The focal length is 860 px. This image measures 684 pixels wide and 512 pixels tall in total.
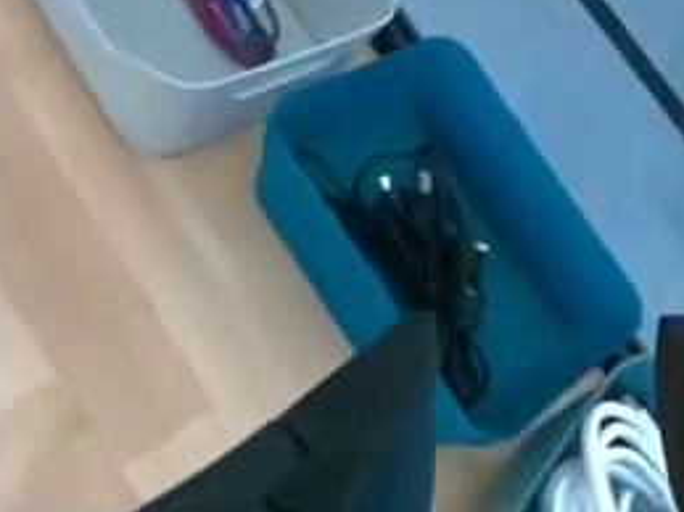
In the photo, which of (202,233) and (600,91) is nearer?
(202,233)

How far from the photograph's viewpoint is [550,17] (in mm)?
1784

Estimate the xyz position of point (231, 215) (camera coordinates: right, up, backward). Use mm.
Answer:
(-53, 21, -440)

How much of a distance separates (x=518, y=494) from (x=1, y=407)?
0.213m

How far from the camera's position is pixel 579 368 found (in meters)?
0.404

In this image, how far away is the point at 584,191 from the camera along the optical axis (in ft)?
5.355

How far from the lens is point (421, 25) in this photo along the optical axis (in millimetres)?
1641

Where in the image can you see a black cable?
(423, 249)

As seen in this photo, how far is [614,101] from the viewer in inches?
69.20

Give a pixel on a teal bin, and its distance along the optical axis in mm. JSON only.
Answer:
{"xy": [532, 236], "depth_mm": 468}

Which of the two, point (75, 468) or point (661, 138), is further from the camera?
point (661, 138)

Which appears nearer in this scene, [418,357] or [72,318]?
[418,357]

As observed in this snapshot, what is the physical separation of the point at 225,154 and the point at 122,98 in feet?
0.215

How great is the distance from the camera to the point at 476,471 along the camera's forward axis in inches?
17.10

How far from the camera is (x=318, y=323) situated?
43.5cm

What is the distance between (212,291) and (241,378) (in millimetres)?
44

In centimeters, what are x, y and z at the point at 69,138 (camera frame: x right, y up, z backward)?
(-12.6, 5.6, -42.6)

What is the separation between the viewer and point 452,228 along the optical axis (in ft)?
1.427

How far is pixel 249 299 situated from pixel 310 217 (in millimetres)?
52
